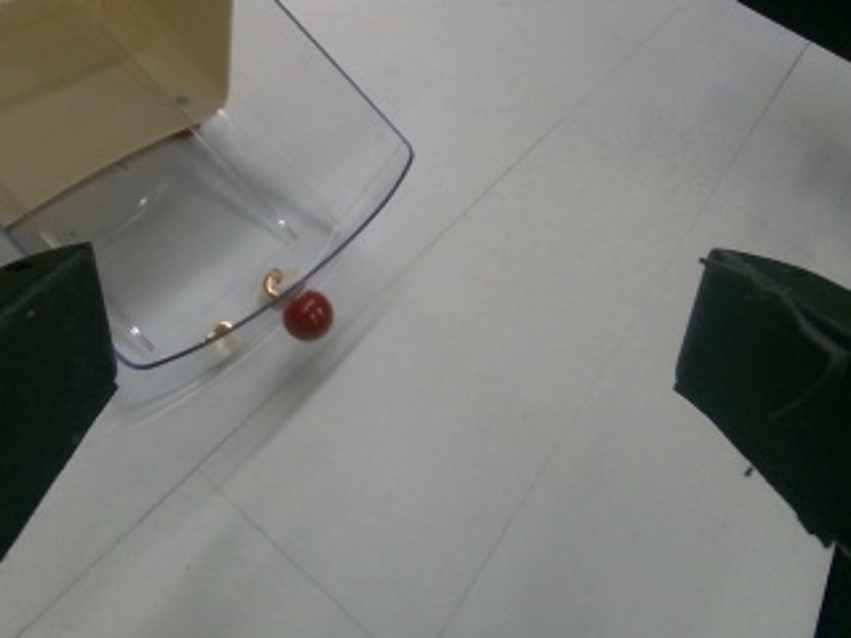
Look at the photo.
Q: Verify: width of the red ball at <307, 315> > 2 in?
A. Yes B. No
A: B. No
